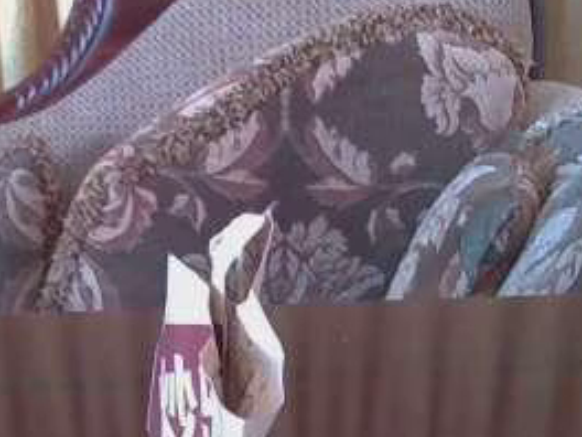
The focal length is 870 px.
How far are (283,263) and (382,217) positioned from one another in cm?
16.3

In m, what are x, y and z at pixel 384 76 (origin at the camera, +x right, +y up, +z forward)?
(0.133, 0.206, 1.302)

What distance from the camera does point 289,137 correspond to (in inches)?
51.38

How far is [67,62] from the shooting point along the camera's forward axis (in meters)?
1.514

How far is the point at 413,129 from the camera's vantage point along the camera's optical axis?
1306mm

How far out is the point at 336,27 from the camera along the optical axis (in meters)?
1.318

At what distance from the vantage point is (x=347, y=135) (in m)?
1.306

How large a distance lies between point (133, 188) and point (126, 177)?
0.067 feet

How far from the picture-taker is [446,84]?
130.7 cm

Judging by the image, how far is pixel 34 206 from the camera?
1.340 meters

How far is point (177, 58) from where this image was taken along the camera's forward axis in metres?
1.481

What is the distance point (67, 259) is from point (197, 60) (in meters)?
0.413

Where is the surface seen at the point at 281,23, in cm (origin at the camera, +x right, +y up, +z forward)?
(-2.0, 32.1, 145.8)

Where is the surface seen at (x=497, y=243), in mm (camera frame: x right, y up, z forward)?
(227, -30, 1000)

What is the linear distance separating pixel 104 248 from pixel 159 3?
1.600 ft

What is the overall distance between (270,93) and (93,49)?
1.293 feet

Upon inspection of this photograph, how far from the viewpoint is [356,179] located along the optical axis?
1.309 metres

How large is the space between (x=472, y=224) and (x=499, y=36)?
0.445 metres
